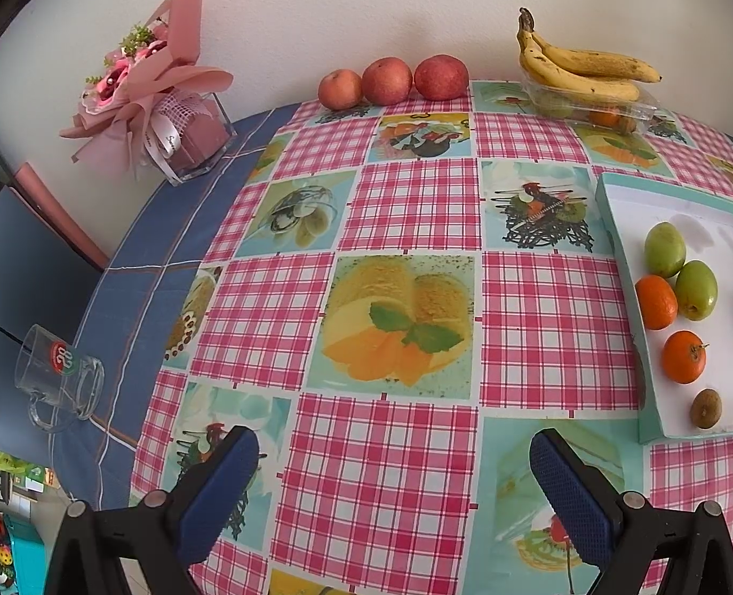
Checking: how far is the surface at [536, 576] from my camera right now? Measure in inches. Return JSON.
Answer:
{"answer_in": 4.5}
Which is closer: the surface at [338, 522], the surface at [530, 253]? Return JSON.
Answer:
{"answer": "surface at [338, 522]"}
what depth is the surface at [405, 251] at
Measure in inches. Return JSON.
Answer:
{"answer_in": 10.2}
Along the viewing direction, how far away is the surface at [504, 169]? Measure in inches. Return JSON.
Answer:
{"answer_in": 11.1}
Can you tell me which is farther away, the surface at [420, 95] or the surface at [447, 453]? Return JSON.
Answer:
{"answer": "surface at [420, 95]"}
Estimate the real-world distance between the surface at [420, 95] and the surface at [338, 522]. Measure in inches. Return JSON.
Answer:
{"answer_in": 20.7}
